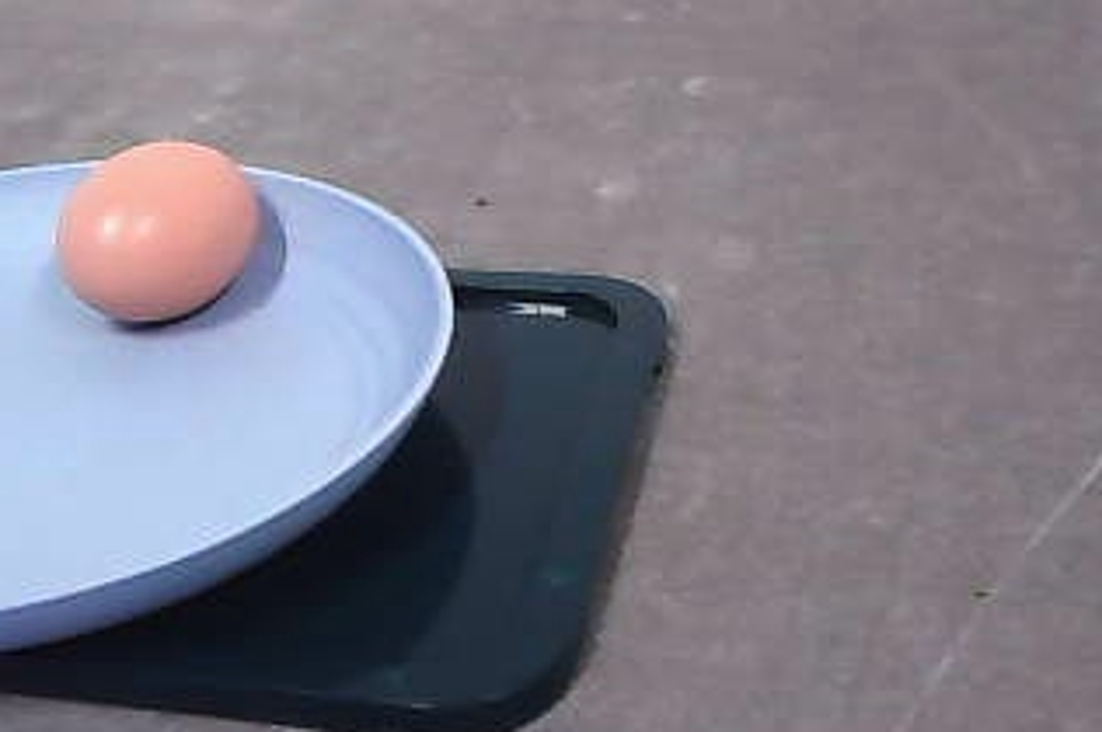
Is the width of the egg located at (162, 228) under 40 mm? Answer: no
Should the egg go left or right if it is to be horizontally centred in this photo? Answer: right
